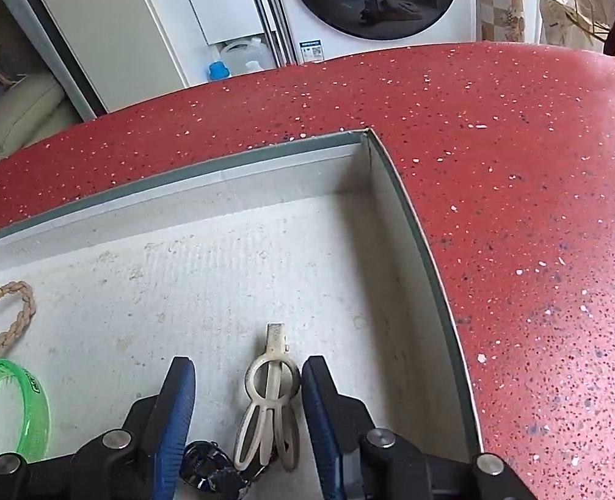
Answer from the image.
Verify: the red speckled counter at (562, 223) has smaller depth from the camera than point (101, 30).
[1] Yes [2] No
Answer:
1
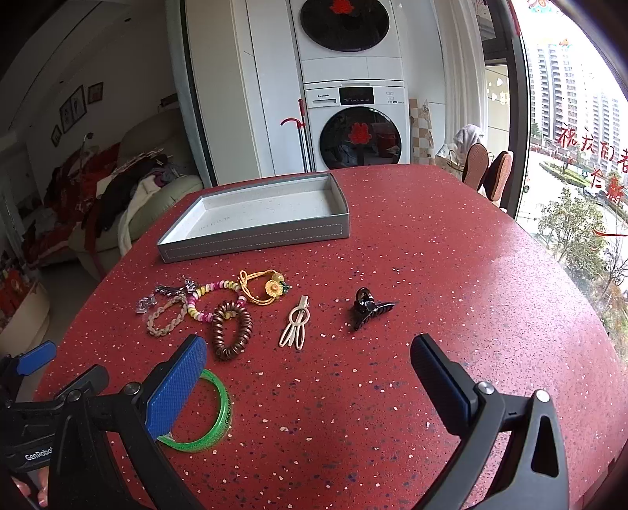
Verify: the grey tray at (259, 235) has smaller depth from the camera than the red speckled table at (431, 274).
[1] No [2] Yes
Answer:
1
